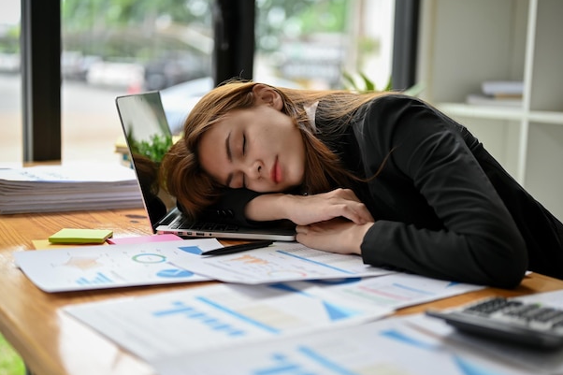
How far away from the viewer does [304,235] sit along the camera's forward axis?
3.84 feet

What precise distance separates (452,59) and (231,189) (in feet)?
5.17

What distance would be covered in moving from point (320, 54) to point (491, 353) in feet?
7.44

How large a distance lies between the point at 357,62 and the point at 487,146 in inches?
26.6

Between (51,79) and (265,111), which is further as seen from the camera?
(51,79)

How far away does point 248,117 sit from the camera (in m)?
1.28

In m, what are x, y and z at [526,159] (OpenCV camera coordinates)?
(0.78, -0.09, 2.19)

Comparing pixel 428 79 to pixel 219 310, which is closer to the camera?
pixel 219 310

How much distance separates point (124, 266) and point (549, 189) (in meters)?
1.68

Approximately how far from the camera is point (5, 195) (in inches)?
54.6

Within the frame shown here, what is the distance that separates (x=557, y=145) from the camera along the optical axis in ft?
7.26

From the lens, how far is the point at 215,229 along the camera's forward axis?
126cm

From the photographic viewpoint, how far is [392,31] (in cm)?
277

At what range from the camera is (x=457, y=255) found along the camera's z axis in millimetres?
931

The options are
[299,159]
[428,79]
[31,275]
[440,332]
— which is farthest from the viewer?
[428,79]

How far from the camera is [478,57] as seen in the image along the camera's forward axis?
268cm

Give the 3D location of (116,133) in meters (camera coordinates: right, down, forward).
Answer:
(-0.54, -0.18, 2.25)

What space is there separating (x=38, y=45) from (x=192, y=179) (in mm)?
852

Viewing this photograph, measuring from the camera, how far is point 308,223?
119 cm

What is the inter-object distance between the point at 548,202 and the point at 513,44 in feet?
2.40

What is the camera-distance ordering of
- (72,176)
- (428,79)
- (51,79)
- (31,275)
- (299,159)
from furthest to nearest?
(428,79), (51,79), (72,176), (299,159), (31,275)

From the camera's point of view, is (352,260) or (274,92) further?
(274,92)

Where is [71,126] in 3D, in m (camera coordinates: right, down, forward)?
(-0.65, -0.19, 2.13)
